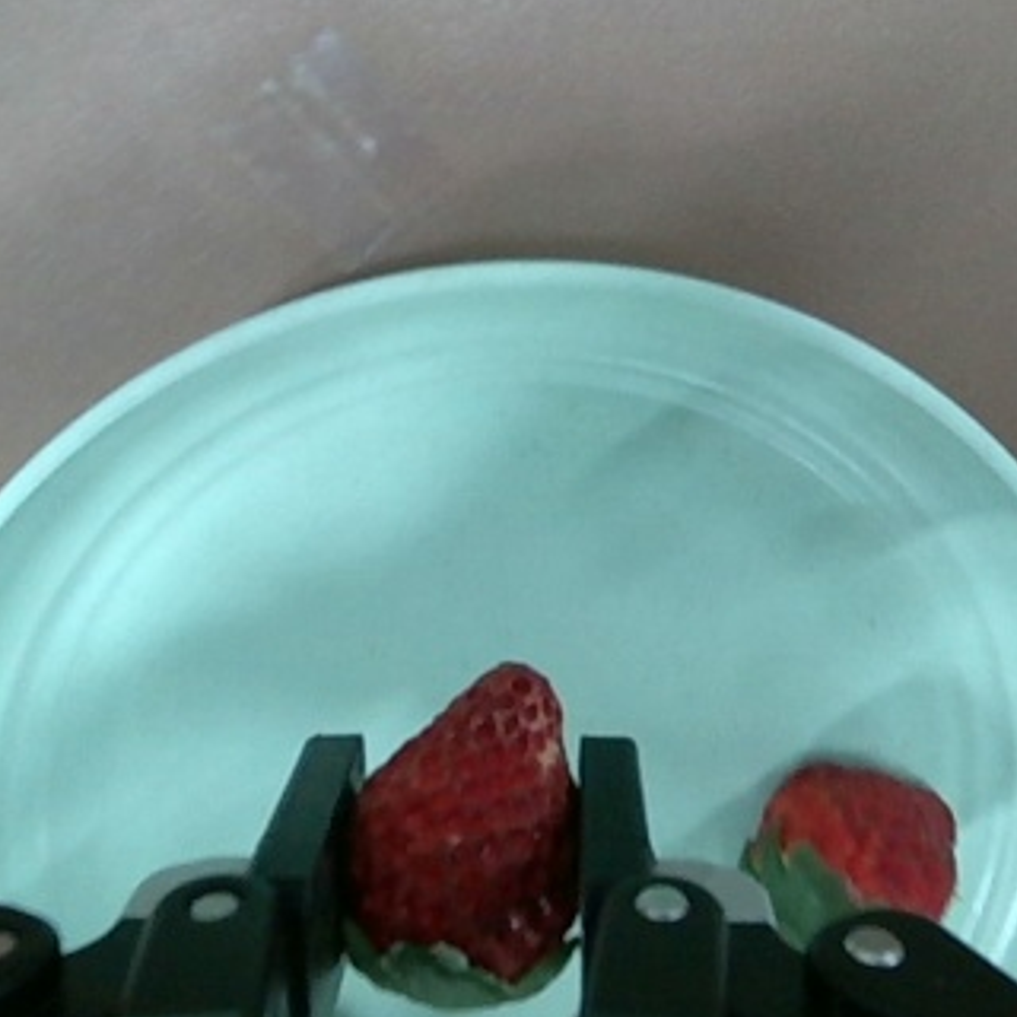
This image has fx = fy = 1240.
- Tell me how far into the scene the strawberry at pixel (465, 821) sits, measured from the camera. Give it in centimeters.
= 13.7
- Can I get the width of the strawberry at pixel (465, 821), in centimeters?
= 2.5
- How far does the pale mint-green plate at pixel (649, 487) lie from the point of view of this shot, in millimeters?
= 193
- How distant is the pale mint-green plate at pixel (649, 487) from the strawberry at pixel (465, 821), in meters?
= 0.069
